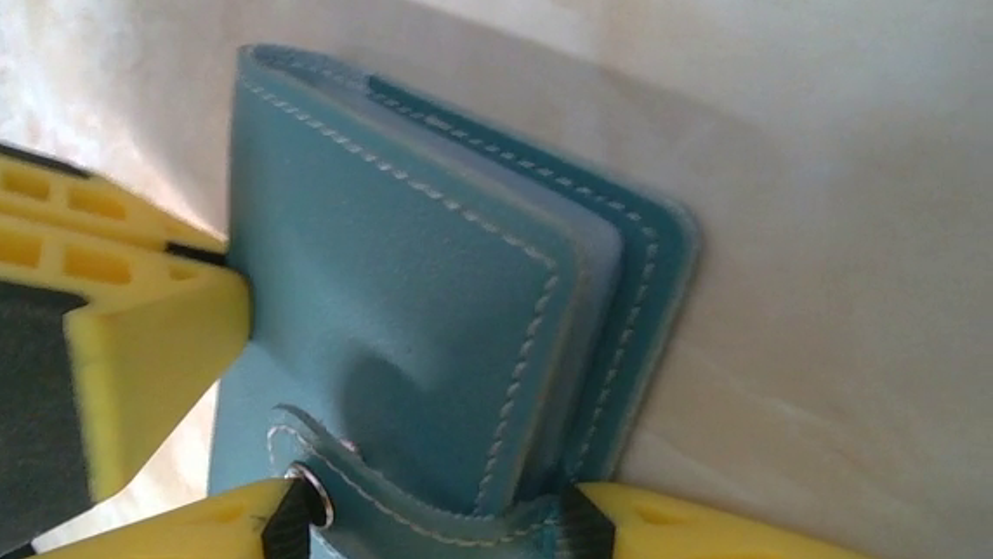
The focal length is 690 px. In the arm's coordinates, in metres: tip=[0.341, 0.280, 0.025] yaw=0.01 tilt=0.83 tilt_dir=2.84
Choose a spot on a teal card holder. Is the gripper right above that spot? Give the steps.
Teal card holder: at (466, 294)
Where the gripper would land: (442, 512)
Error right in the picture ≈ 0.005 m
Error up in the picture ≈ 0.032 m
Picture right, in the arm's axes = (cos(yaw), sin(yaw)) = (cos(0.01), sin(0.01)) = (1.000, 0.010)
Picture up, in the arm's axes = (-sin(yaw), cos(yaw)) = (-0.010, 1.000)
Move = error right × picture right + error up × picture up = 0.005 × (1.000, 0.010) + 0.032 × (-0.010, 1.000) = (0.005, 0.032) m
Target = tip + move = (0.341, 0.280) + (0.005, 0.032) = (0.346, 0.312) m
Distance to move = √(0.005² + 0.032²) = 0.032 m
Lined up (within 0.02 m)? 0.032 ≥ 0.02, so no
